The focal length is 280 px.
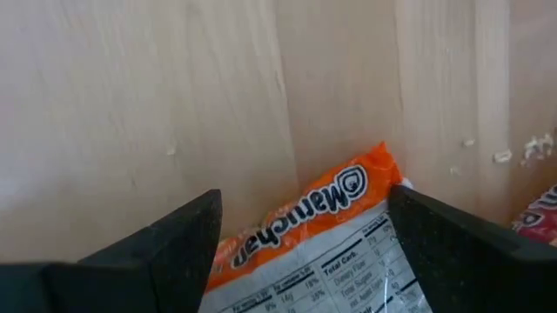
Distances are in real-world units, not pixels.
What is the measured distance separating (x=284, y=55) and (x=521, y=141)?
0.360ft

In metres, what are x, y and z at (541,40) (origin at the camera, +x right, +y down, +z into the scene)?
(0.108, -0.048, 0.116)

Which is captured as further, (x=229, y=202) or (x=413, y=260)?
(x=229, y=202)

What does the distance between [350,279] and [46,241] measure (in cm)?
12.7

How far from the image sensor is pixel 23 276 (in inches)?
1.39

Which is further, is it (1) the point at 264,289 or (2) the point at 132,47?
(2) the point at 132,47

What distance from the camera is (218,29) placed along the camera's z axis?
0.360 ft

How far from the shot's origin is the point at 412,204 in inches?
3.62

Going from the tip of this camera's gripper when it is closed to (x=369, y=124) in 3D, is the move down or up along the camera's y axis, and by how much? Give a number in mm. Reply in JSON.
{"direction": "up", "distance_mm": 32}

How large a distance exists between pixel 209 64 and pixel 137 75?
2.9 cm

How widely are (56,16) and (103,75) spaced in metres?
0.027

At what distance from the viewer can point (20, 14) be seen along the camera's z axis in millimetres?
106

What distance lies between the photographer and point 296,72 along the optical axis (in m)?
0.113

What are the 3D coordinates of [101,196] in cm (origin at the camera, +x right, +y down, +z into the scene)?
(-7.5, 1.7, 11.8)

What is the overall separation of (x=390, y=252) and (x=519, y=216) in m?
0.074

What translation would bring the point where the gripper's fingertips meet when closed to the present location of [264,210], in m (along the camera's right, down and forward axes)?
(-0.017, 0.004, 0.013)

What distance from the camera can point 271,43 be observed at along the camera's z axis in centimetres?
11.1

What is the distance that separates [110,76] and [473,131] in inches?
5.98

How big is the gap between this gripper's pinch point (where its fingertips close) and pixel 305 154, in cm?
2.2

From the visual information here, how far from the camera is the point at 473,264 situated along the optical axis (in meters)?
0.067

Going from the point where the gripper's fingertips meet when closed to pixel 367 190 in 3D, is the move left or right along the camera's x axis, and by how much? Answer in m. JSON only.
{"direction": "right", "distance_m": 0.020}

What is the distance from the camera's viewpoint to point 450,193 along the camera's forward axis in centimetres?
12.4

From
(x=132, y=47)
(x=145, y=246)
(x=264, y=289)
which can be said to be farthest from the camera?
(x=132, y=47)

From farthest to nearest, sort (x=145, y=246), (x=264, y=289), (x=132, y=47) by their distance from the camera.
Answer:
(x=132, y=47), (x=264, y=289), (x=145, y=246)

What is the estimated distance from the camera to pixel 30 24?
10.6cm

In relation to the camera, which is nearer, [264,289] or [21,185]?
[264,289]

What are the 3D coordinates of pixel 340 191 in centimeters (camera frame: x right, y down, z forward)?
(2.1, 1.2, 9.7)
